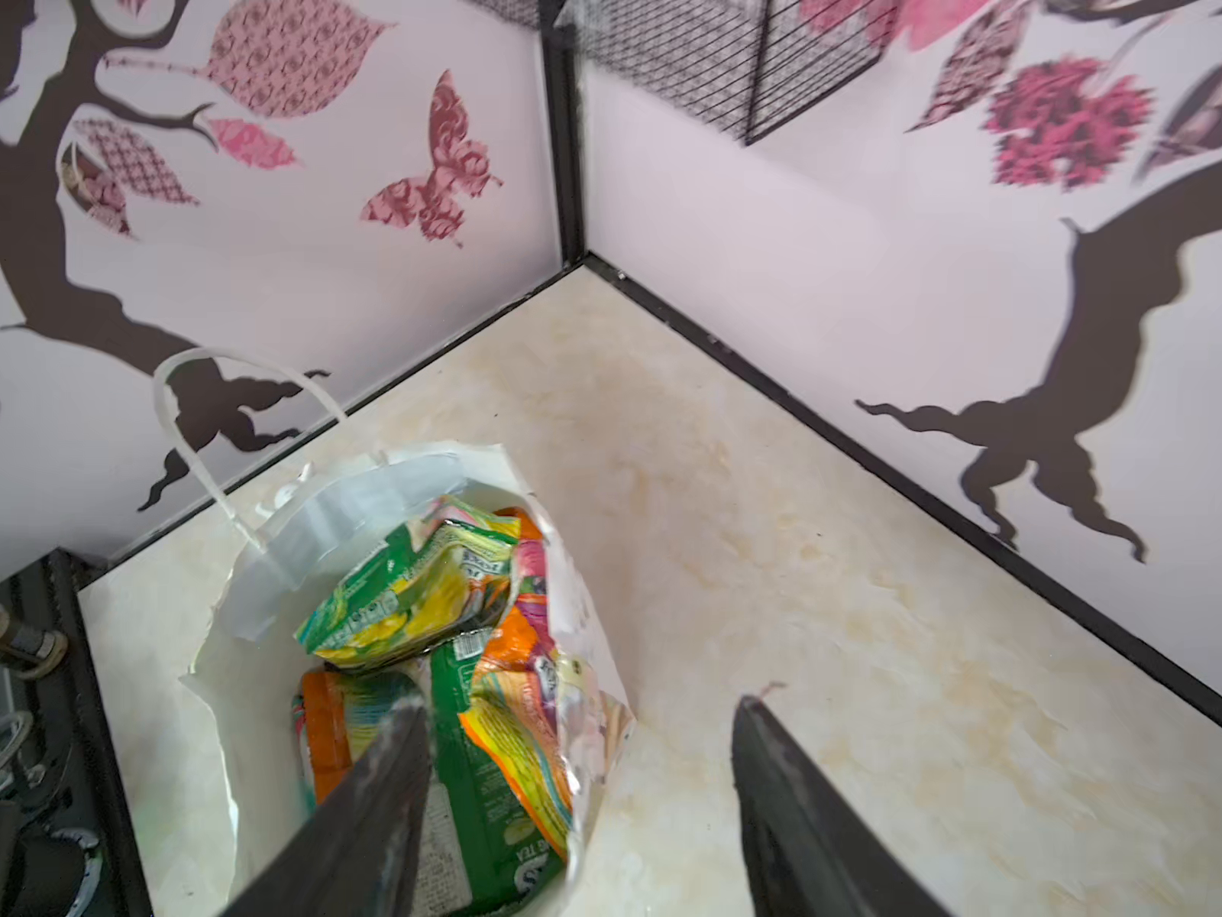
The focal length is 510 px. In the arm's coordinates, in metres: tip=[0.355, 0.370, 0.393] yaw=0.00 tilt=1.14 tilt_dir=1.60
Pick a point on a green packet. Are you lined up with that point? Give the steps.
Green packet: at (426, 590)
Where the gripper would land if lowered straight down: (599, 814)
Offset right in the image ≈ -0.103 m
Offset up in the image ≈ 0.106 m
Image right, in the arm's axes = (cos(yaw), sin(yaw)) = (cos(0.00), sin(0.00)) = (1.000, 0.000)
Image up, in the arm's axes = (-sin(yaw), cos(yaw)) = (0.000, 1.000)
Move = offset right * image right + offset up * image up = -0.103 * (1.000, 0.000) + 0.106 * (0.000, 1.000) = (-0.103, 0.106) m
Target = tip + move = (0.355, 0.370) + (-0.103, 0.106) = (0.252, 0.476) m
Distance to move = sqrt((-0.103)^2 + 0.106^2) = 0.148 m
Lined up (within 0.02 m)? 0.148 >= 0.02, so no
